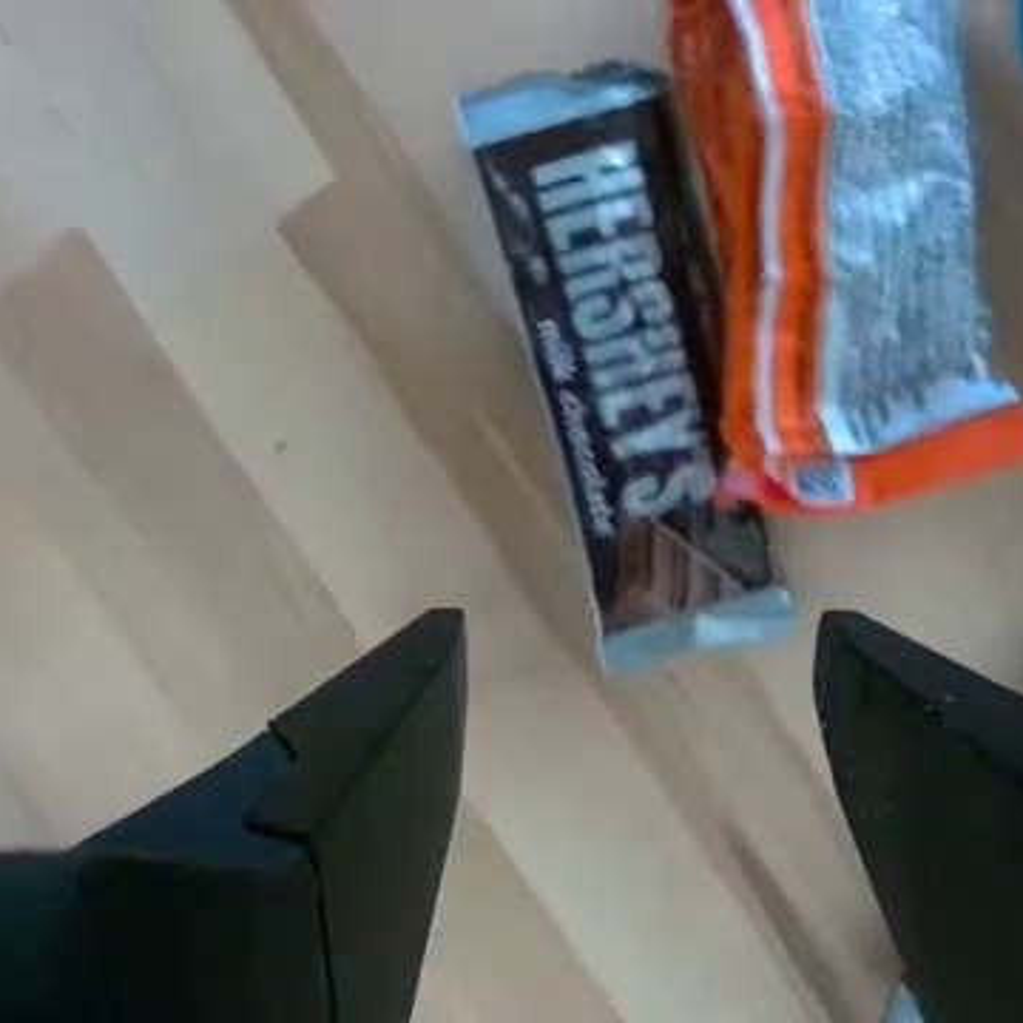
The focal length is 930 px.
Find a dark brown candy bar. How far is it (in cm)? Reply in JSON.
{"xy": [572, 132], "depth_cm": 12.3}
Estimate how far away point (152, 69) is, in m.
0.14
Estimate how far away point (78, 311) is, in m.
0.16
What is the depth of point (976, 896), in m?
0.07
